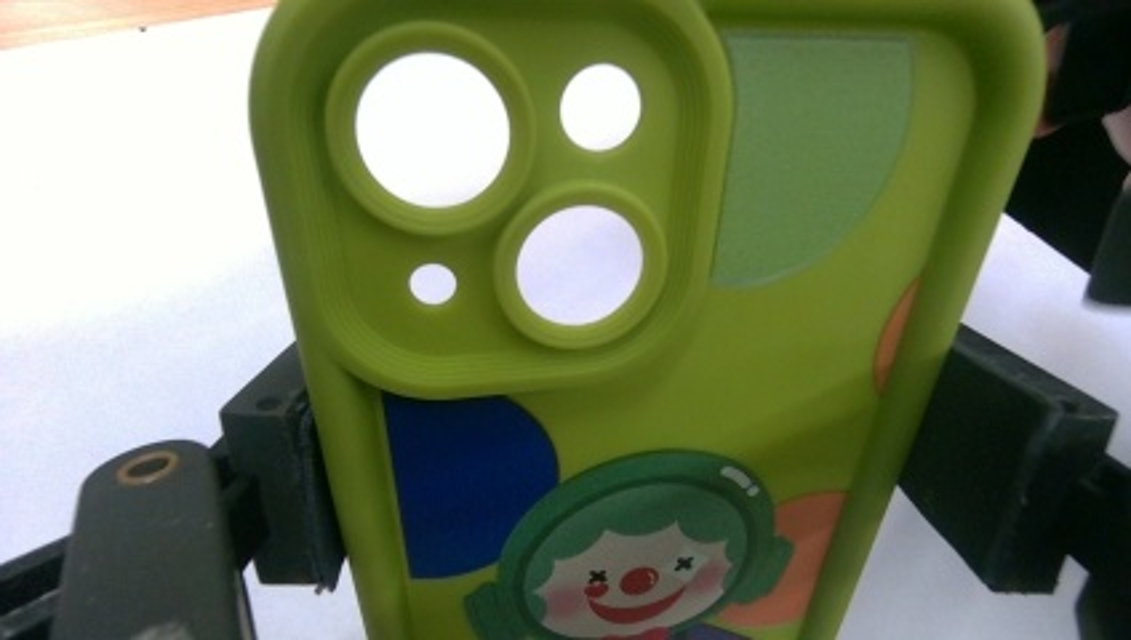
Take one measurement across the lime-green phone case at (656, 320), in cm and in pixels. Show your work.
True size ~ 7.4 cm
Endpoints: (294, 320), (956, 320)
Apparent size = 956 - 294 = 662 px
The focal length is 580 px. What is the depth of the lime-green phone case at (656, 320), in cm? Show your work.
Depth = focal length * true size / apparent size = 580 * 7.4 / 662 = 6.5 cm
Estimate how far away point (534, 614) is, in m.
0.086
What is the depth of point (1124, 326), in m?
0.374
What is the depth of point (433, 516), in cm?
7.4
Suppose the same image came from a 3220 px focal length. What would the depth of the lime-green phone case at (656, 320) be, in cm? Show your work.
Depth = focal length * true size / apparent size = 3220 * 7.4 / 662 = 36.0 cm
